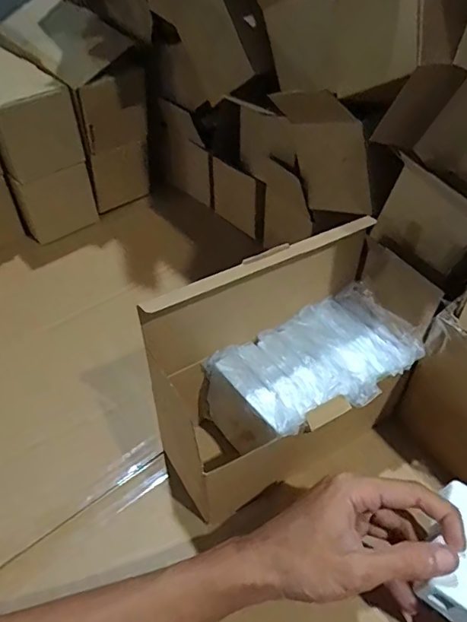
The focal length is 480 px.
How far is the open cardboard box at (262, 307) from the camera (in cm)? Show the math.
Endpoints: (163, 452), (440, 291)
Actual size ~ 27.2 cm
Apparent size = sqrt((440 - 163)**2 + (452 - 291)**2) = 320 px
Distance = focal length * actual size / apparent size = 480 * 27.2 / 320 = 40.8 cm
